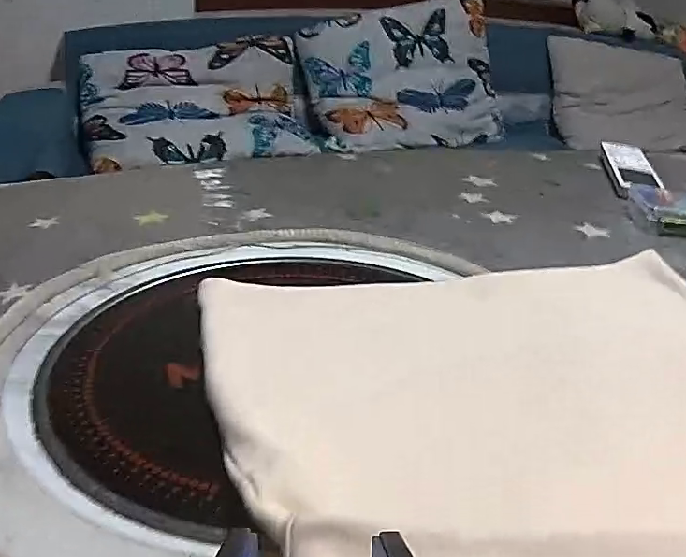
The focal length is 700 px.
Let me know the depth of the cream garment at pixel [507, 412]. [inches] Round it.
about 11 inches

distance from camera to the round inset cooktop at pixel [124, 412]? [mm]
about 285 millimeters

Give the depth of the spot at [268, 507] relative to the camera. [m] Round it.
about 0.22 meters

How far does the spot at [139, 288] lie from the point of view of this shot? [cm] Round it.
about 40 centimeters

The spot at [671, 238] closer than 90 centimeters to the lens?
yes

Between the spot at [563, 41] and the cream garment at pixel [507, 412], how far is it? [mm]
about 2303 millimeters

